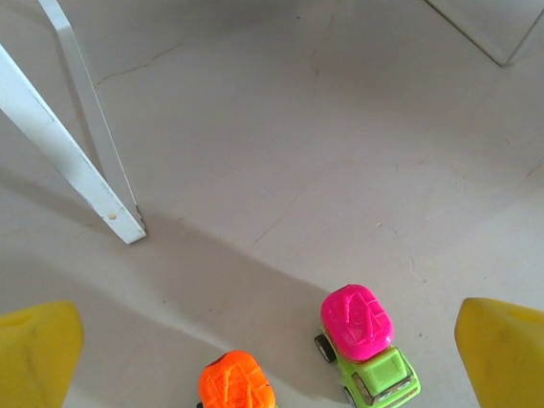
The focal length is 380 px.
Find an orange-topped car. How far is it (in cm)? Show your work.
Position in the image: (234, 385)
Edges: (199, 379), (267, 379)
Span in pixels = 267 - 199 = 68 px
Actual span ≈ 2.6 cm
Distance from the camera = focal length × actual span / span in pixels = 380 × 2.6 / 68 = 14.5 cm
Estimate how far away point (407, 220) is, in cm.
21.3
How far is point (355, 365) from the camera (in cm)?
15.5
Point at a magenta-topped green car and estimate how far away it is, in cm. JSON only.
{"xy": [360, 328], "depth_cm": 15.2}
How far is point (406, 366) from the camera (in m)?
0.150
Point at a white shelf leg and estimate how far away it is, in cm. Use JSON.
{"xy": [41, 132], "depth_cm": 12.5}
